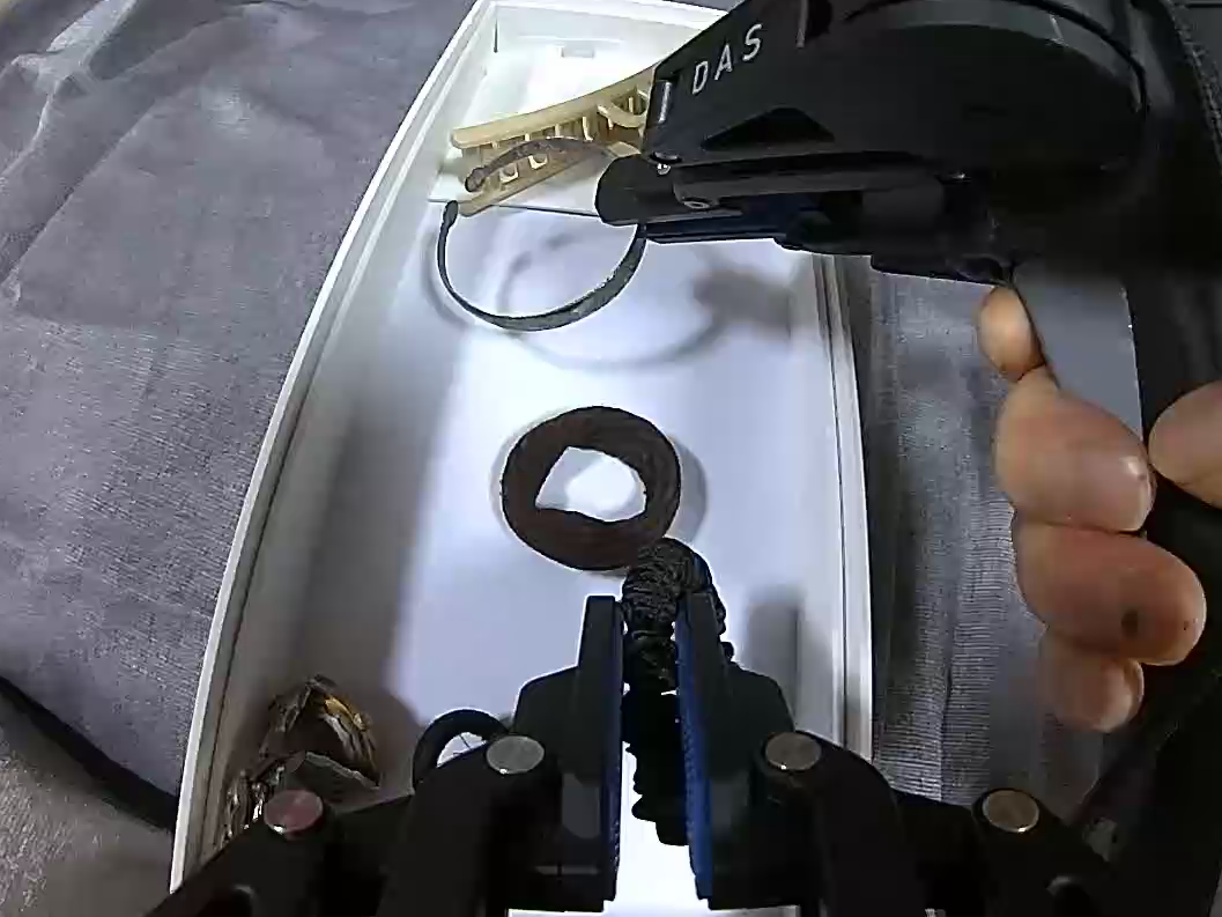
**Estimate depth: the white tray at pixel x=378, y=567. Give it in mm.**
Around 170 mm.

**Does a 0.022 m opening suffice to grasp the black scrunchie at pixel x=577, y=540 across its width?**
Nope.

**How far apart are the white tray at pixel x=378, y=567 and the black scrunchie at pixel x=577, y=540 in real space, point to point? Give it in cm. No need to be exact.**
Around 5 cm.

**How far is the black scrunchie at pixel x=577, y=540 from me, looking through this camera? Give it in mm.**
Around 172 mm.

